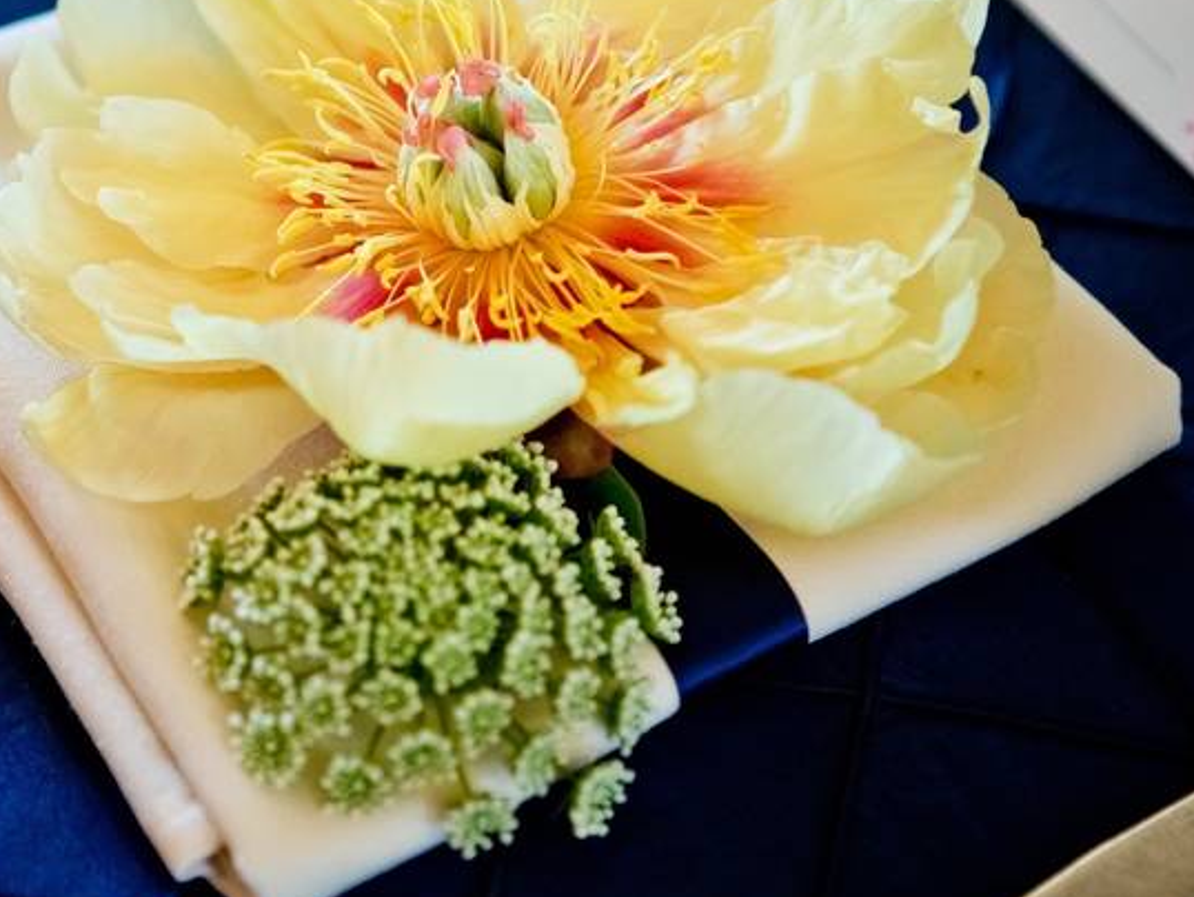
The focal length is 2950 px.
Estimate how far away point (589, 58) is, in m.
0.401
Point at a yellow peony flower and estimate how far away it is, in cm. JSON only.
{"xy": [527, 165], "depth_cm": 37.9}
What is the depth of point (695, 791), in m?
0.393
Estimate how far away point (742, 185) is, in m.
0.384
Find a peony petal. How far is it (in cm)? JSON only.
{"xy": [398, 380], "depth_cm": 34.7}
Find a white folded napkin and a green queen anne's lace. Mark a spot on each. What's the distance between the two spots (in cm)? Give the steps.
White folded napkin: pixel (112, 567), depth ≈ 38.6 cm
Green queen anne's lace: pixel (431, 638), depth ≈ 35.8 cm
Offset across the image ≈ 4.2 cm
Depth offset = 38.6 - 35.8 = 2.8 cm
Total distance = sqrt(offset across the image^2 + depth offset^2) = sqrt(4.2^2 + 2.8^2) = 5.0 cm
